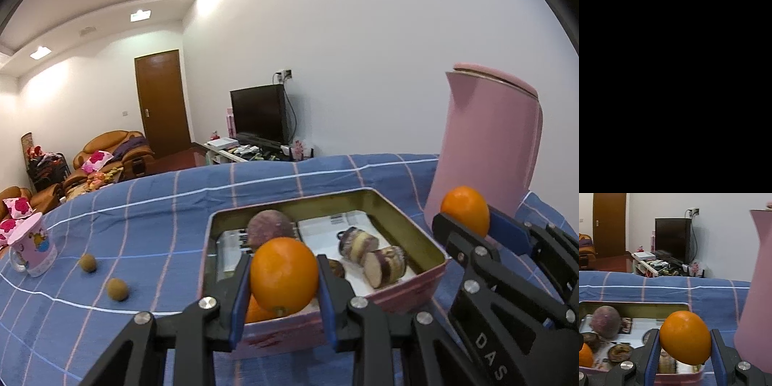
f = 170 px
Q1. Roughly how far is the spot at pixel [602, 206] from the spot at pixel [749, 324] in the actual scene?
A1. Roughly 453 cm in a straight line.

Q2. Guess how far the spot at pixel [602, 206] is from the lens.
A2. About 364 cm.

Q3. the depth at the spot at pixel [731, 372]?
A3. Looks like 7 cm.

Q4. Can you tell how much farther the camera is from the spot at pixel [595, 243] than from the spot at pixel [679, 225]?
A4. By about 231 cm.

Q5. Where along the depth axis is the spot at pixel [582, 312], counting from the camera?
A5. About 28 cm from the camera.

